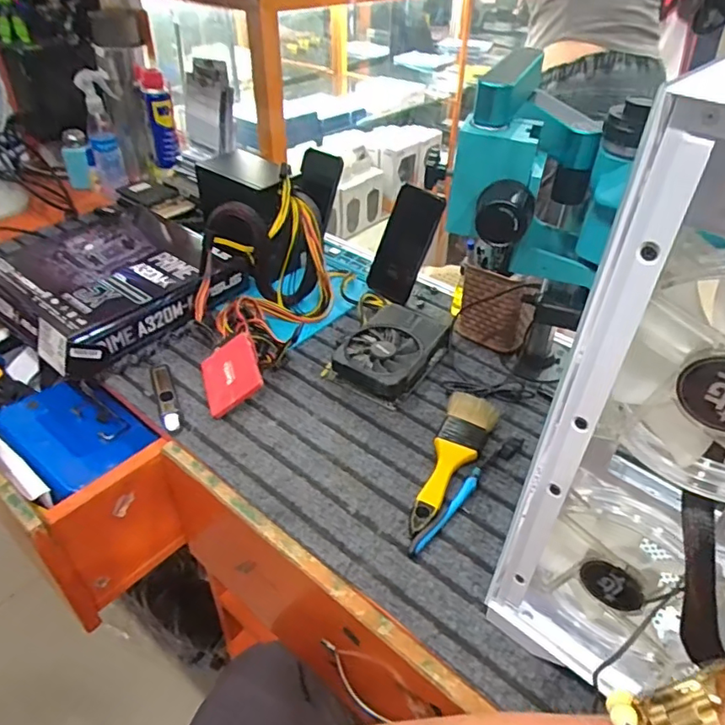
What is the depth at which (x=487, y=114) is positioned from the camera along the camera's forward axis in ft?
1.653

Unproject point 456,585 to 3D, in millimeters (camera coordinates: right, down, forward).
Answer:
(83, 196, 487)

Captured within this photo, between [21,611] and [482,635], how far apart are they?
1.206 metres

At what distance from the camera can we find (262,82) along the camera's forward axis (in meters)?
0.918

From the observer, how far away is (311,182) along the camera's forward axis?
0.842m

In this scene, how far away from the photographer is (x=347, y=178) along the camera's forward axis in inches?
52.26

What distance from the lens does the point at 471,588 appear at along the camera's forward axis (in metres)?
0.486

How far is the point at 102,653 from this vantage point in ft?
3.791

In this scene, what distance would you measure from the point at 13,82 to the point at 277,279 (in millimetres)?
708

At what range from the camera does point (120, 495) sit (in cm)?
61.2

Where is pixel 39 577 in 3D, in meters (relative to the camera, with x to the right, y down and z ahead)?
(-0.757, 0.502, 1.297)

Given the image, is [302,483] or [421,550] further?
[302,483]

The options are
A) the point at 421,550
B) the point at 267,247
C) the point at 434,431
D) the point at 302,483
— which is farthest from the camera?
the point at 267,247

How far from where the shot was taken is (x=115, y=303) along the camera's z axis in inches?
28.44

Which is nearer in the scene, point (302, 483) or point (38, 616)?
point (302, 483)

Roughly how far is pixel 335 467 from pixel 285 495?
0.063 m

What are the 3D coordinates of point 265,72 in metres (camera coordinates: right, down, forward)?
(-0.159, -0.477, 0.912)

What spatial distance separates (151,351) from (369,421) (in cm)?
30.1

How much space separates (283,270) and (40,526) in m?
0.429

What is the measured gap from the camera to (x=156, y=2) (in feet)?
3.188

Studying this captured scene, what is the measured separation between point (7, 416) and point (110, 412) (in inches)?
4.67

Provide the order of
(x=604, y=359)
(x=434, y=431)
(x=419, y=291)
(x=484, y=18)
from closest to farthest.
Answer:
(x=604, y=359)
(x=434, y=431)
(x=419, y=291)
(x=484, y=18)

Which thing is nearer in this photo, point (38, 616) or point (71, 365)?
point (71, 365)
